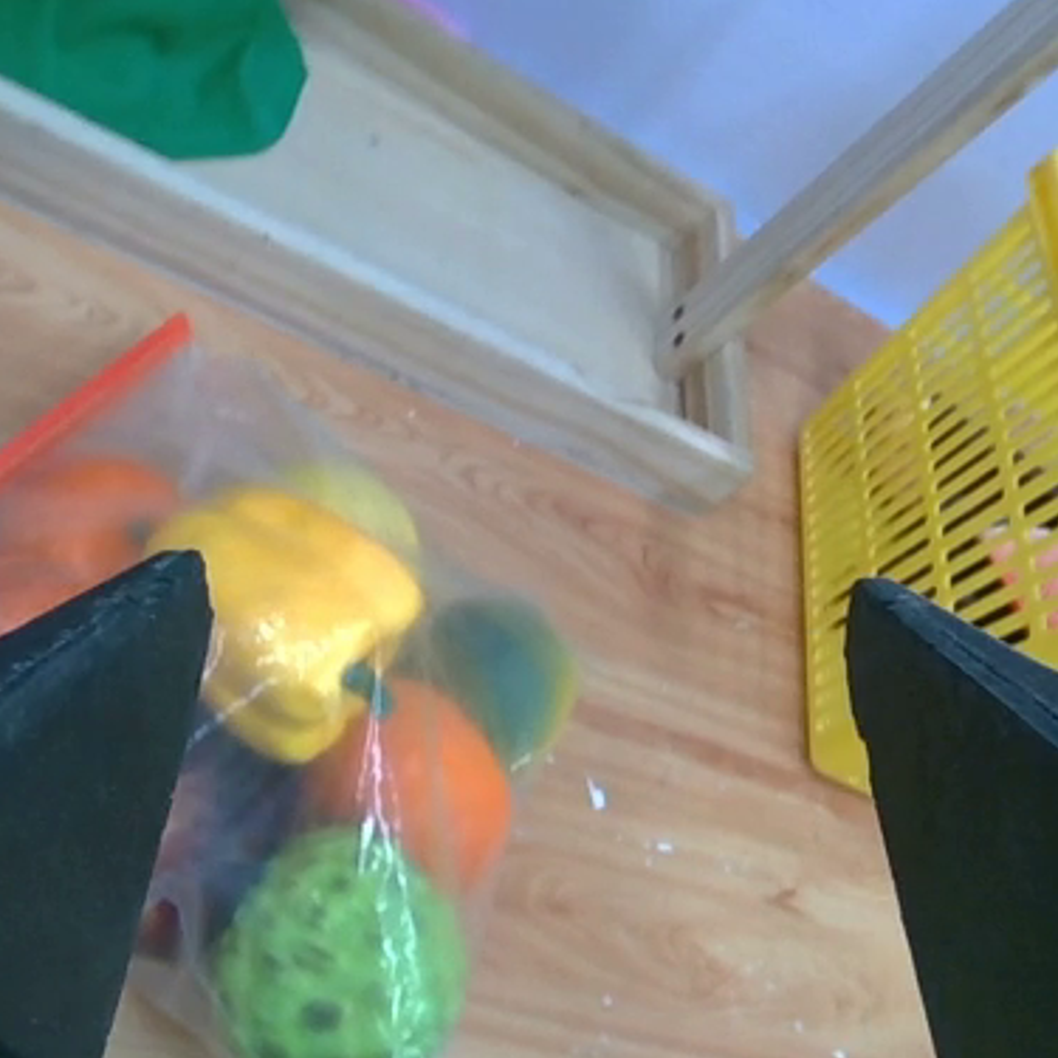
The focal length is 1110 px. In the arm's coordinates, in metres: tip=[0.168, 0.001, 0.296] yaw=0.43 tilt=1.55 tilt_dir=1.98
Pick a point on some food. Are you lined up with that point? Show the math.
Food: pixel (314, 602)
Where the gripper would land if it went straight down: (19, 993)
Error right in the picture ≈ 0.031 m
Error up in the picture ≈ 0.091 m
Picture right, in the arm's axes = (cos(yaw), sin(yaw)) = (cos(0.43), sin(0.43)) = (0.909, 0.417)
Picture up, in the arm's axes = (-sin(yaw), cos(yaw)) = (-0.417, 0.909)
Move = error right × picture right + error up × picture up = 0.031 × (0.909, 0.417) + 0.091 × (-0.417, 0.909) = (-0.010, 0.096) m
New position = tip + move = (0.168, 0.001) + (-0.010, 0.096) = (0.158, 0.097) m
Length of the move = √((-0.010)² + 0.096²) = 0.097 m
Lined up (within 0.02 m)? 0.097 ≥ 0.02, so no
